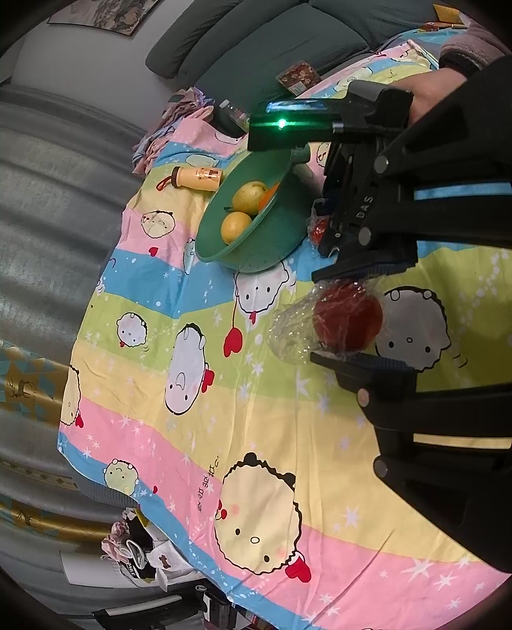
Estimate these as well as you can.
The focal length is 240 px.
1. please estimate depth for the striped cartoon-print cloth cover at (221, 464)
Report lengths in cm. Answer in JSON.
{"value_cm": 26}
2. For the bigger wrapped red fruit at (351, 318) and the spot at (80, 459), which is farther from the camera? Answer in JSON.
{"value": "spot at (80, 459)"}
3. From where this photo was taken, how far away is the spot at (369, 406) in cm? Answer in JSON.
{"value_cm": 7}
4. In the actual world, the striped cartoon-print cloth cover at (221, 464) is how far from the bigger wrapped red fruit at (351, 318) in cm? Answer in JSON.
{"value_cm": 26}
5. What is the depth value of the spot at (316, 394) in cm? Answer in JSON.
{"value_cm": 21}
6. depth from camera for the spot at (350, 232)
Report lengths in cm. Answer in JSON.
{"value_cm": 16}
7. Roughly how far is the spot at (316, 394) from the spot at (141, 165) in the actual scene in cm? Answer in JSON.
{"value_cm": 98}
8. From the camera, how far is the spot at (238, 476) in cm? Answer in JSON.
{"value_cm": 23}
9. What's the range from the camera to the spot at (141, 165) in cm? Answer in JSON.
{"value_cm": 73}
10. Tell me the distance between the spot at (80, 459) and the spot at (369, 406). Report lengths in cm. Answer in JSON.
{"value_cm": 59}
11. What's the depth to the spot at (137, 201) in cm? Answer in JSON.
{"value_cm": 56}
